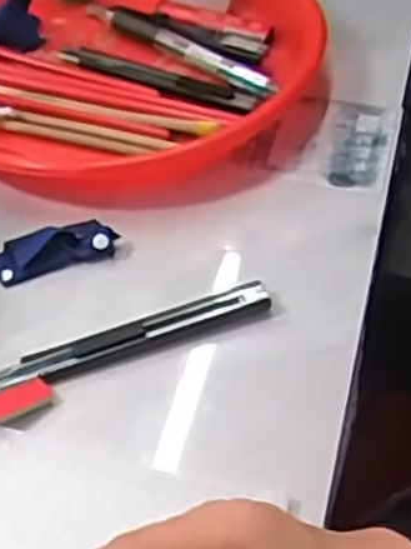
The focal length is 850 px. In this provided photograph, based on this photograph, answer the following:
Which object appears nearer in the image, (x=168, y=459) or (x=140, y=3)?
(x=168, y=459)

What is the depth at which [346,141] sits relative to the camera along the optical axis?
50.7 cm

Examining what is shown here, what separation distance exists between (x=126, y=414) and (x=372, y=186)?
19.9 centimetres

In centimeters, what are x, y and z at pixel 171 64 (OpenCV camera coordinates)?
(-2.2, -13.0, 54.0)

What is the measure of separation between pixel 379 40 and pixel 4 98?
0.25 meters

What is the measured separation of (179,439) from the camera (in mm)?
365

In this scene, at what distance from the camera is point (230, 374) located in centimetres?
39.2

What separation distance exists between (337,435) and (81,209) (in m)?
0.19

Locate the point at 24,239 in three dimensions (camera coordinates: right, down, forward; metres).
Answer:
(-0.094, -0.018, 0.436)

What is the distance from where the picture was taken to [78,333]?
412mm

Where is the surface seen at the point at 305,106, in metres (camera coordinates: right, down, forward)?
(0.059, -0.100, 0.526)

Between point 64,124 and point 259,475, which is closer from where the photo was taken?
point 259,475

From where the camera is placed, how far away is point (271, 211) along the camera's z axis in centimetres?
46.8

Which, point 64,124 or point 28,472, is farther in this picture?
point 64,124

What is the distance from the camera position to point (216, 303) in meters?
0.41

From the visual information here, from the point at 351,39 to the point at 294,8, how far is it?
0.138ft

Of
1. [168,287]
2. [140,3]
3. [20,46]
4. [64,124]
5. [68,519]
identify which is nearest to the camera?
[68,519]

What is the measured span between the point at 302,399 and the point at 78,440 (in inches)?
4.11

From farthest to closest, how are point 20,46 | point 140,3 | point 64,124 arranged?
point 140,3
point 20,46
point 64,124

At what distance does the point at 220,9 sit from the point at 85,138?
0.474 ft

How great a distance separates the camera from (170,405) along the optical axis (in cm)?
37.9

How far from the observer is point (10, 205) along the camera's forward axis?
469mm

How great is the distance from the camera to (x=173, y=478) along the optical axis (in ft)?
1.15
